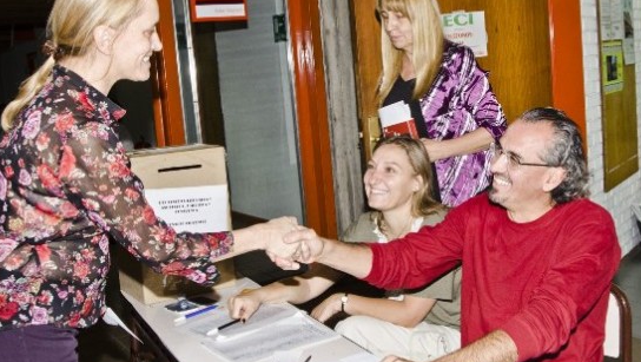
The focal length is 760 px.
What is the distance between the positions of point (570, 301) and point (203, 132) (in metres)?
4.19

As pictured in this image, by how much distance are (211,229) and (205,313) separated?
0.39m

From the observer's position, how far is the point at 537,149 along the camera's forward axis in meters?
2.08

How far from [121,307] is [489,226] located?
3.85 meters

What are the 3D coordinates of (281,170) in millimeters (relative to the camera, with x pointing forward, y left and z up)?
(6894, 357, 96)

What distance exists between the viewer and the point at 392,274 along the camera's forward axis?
240 cm

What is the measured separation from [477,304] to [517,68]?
9.81 feet

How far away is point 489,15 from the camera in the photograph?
16.1 feet

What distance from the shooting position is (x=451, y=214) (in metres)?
2.40

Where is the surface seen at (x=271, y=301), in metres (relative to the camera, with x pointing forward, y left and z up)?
(2.54, 0.16, -0.40)

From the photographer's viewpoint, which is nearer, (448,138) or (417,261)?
(417,261)

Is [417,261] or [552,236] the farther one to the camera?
[417,261]

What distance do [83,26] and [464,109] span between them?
203 cm

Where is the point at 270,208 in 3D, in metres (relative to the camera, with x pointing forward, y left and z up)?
(7.04, 0.46, -0.25)

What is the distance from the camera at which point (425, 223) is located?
271 cm

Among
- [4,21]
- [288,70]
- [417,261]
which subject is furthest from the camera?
[4,21]

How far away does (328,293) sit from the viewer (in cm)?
529

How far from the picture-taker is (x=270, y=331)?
219 centimetres

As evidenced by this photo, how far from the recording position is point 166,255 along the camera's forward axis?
192 centimetres

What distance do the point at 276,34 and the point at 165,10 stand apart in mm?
1182

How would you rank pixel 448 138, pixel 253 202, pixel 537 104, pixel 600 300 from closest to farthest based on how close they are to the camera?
pixel 600 300 → pixel 448 138 → pixel 537 104 → pixel 253 202

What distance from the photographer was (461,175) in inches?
140
